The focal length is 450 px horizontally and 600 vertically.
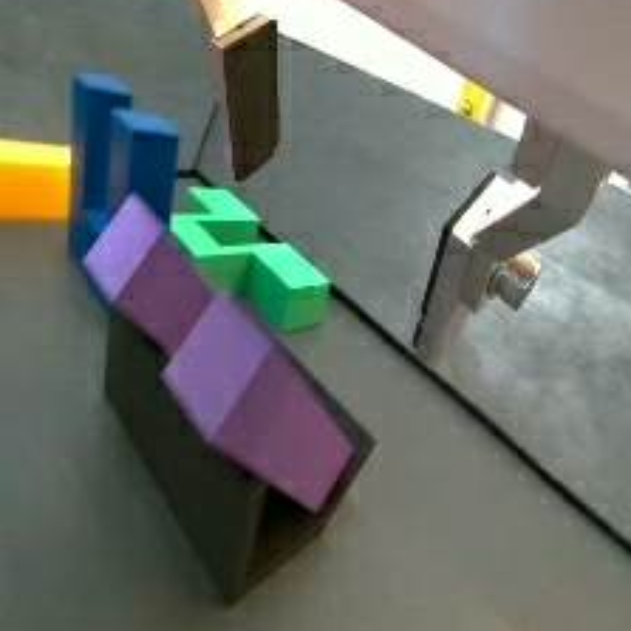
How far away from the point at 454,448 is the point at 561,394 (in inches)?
3.59

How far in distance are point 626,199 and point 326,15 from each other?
0.460 meters

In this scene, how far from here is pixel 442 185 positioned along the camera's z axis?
43.5 centimetres

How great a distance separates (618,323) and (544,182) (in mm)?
312

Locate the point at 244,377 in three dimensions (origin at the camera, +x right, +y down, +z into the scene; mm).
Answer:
(-22, 15, 140)

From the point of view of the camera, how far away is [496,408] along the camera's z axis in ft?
1.115

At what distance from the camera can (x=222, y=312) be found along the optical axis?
0.500 feet

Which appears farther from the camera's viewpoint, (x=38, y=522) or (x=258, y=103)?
(x=38, y=522)

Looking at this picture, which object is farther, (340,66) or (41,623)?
(340,66)

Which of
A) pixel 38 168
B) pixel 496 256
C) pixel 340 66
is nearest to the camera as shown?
pixel 496 256

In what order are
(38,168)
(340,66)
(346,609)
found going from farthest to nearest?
1. (340,66)
2. (38,168)
3. (346,609)

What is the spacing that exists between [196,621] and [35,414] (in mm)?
118

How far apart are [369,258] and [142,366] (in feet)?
0.867

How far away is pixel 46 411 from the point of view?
0.222 metres

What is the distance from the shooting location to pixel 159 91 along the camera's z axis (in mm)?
531

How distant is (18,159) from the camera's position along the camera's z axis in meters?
0.337

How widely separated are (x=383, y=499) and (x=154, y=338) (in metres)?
0.144

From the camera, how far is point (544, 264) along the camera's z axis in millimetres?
373

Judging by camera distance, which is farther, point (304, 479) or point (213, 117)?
point (213, 117)

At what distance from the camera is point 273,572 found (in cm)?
19.7

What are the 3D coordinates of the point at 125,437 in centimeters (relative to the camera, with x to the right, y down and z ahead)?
(-9.8, 4.7, 22.7)

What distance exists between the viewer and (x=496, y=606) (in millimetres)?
222

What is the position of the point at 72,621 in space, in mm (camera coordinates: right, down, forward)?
(-89, 84, 157)
